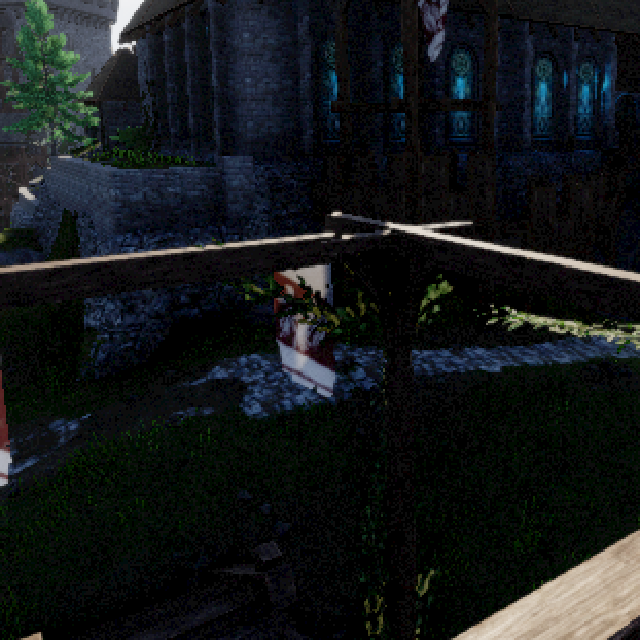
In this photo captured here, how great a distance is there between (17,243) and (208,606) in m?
29.2

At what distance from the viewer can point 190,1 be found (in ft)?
80.9

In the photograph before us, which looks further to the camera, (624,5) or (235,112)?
(624,5)

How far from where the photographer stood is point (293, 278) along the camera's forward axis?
854 centimetres

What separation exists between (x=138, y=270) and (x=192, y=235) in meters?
15.0

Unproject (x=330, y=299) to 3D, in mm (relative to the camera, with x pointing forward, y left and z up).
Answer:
(8853, -184, 315)

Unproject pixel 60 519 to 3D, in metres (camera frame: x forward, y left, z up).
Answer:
(13.81, 4.63, -3.57)

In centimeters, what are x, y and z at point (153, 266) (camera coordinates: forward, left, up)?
(709, 164, 59)

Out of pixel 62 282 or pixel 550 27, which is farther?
pixel 550 27

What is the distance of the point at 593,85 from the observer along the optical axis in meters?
30.0

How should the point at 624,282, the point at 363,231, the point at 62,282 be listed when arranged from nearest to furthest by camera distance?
the point at 624,282 → the point at 62,282 → the point at 363,231

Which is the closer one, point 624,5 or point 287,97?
point 287,97

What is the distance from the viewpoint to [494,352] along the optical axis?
18.7 m

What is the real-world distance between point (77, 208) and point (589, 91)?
78.1 ft

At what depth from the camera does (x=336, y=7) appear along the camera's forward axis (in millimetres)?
20040

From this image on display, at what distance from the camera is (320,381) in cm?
909

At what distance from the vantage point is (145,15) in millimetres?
31587

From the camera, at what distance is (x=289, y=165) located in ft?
76.9

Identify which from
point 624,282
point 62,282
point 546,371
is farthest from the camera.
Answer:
point 546,371

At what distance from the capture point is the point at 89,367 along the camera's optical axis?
2072cm

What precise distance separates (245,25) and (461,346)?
13.0m

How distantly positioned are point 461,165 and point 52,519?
19.6 m

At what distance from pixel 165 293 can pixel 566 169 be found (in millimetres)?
19481
